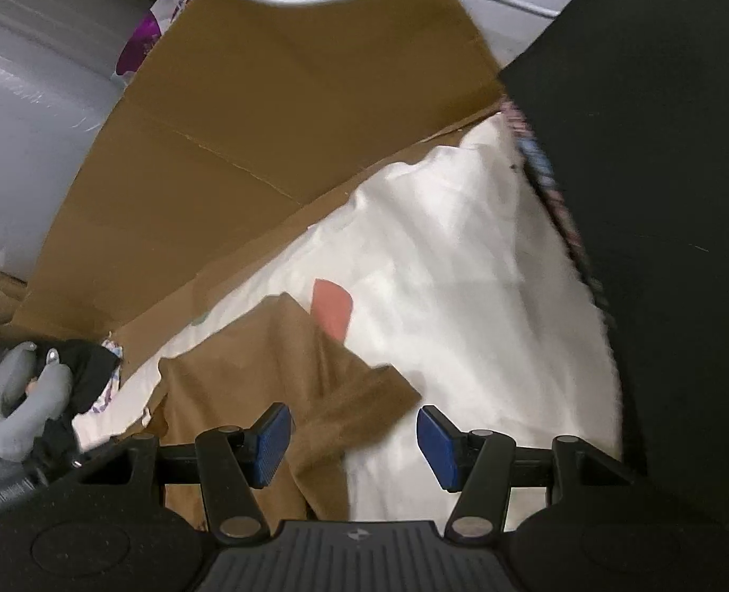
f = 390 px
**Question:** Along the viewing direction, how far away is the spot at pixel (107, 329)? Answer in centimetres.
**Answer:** 68.8 cm.

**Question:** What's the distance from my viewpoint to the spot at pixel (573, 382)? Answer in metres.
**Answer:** 0.175 m.

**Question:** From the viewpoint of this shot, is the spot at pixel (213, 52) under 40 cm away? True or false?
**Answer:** True

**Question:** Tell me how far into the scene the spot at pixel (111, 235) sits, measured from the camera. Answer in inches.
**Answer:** About 16.9 in from the camera.

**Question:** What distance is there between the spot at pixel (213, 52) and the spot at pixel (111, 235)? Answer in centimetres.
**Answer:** Somewhere around 31.1 cm.

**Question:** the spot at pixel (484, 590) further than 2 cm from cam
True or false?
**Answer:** True

